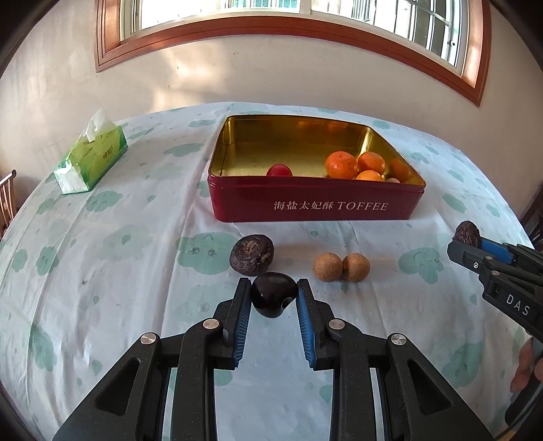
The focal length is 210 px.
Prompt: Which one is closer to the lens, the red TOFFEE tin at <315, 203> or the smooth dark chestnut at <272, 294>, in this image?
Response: the smooth dark chestnut

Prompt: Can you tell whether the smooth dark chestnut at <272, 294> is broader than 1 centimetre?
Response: yes

